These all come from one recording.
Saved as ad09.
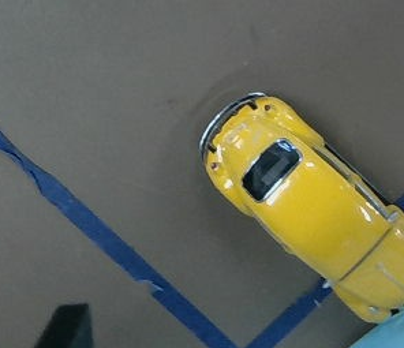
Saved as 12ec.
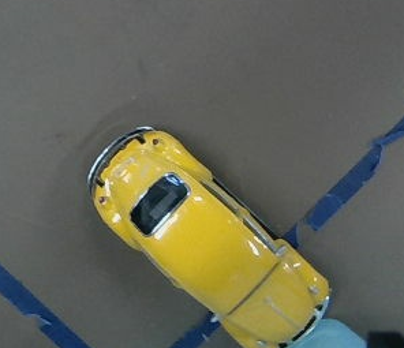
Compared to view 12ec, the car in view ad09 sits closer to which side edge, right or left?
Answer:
right
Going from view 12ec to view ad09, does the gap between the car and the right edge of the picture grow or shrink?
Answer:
shrink
